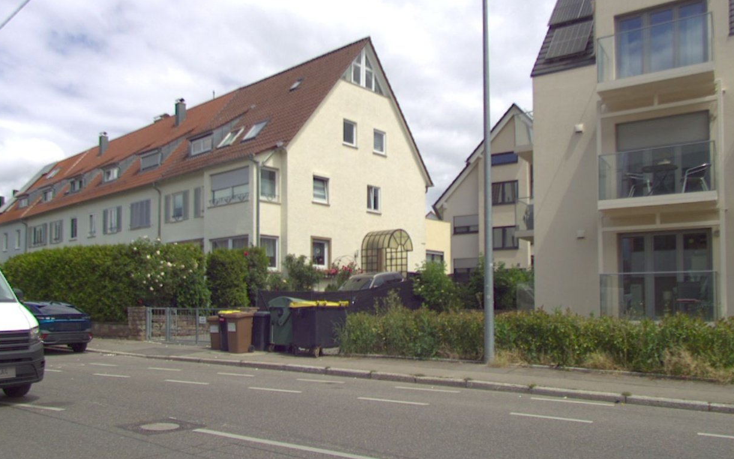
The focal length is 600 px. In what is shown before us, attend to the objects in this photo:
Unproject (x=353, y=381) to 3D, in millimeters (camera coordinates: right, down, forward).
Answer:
(-253, 2792, 11143)

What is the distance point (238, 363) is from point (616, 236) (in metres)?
9.94

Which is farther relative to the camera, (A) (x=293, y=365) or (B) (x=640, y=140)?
(B) (x=640, y=140)

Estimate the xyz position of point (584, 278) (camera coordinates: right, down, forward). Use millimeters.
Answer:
(5627, 1257, 16027)

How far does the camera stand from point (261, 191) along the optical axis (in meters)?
25.4

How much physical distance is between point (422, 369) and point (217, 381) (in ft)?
13.2

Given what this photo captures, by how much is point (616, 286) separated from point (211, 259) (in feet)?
46.4

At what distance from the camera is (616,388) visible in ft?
32.0

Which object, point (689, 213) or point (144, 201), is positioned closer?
point (689, 213)

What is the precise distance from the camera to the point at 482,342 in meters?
12.7

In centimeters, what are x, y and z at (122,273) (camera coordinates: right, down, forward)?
(-836, 145, 1977)

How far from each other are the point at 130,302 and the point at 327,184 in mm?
11323

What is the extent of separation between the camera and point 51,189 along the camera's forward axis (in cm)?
4376

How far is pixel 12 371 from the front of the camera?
8301 millimetres

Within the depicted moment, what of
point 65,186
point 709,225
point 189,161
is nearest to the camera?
point 709,225

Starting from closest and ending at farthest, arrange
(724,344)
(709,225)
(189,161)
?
(724,344) < (709,225) < (189,161)

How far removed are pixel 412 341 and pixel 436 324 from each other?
0.74 metres

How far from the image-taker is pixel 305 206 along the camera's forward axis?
26729 mm

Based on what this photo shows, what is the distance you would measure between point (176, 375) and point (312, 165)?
16683 millimetres

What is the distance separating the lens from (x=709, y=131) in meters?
15.1

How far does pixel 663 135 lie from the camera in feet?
51.4

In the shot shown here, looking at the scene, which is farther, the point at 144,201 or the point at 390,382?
the point at 144,201

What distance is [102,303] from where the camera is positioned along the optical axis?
20.3 meters
